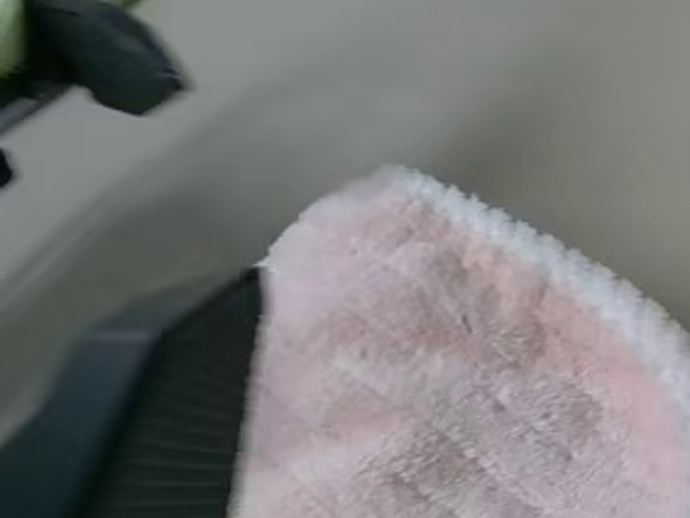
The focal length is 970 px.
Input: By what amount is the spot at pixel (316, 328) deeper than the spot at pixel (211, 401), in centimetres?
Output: Around 17.1 cm
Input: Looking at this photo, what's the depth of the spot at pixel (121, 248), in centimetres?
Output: Around 37.0 cm
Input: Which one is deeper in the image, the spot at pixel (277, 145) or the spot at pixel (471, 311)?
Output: The spot at pixel (277, 145)
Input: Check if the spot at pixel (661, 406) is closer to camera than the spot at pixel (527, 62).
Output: Yes
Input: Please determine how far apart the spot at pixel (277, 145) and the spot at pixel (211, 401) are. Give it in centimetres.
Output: Around 28.4 cm
